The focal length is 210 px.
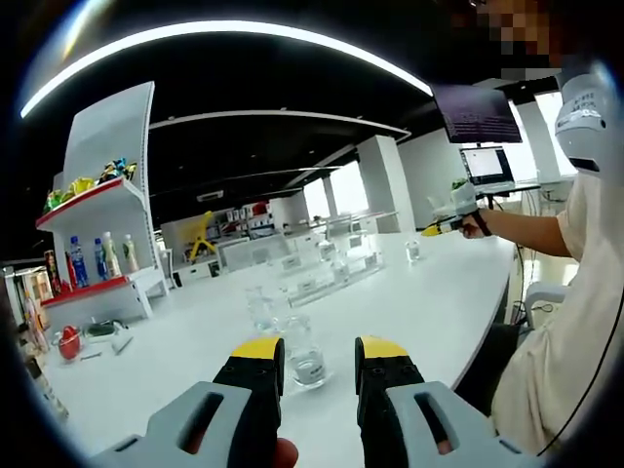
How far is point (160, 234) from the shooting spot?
15.695ft

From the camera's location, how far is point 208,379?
232mm

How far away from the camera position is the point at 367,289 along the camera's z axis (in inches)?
19.73

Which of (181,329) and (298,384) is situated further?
(181,329)

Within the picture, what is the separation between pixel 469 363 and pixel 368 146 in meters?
5.143

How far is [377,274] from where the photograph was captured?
587 millimetres

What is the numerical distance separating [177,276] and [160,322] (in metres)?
1.914

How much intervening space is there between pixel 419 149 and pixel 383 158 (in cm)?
133.7

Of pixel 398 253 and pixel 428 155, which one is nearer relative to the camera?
pixel 398 253

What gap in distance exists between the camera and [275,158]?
4.728 meters

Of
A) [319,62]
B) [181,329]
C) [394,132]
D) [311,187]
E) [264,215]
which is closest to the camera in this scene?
[181,329]

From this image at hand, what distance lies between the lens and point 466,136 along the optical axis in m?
0.745

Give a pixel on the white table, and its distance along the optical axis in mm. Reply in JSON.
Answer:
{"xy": [428, 292], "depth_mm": 378}

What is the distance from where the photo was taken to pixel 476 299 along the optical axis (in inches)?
11.01

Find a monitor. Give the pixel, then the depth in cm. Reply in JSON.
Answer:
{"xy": [484, 163], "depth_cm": 80.8}

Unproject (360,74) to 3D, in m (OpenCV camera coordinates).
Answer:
(0.632, -2.467, 2.340)

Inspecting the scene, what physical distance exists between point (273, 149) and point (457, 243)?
439.8 centimetres

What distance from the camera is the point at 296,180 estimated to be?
230.65 inches

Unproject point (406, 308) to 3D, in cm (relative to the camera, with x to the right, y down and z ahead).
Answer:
(16.6, 13.2, 34.9)

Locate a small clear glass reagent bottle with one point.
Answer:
(308,365)
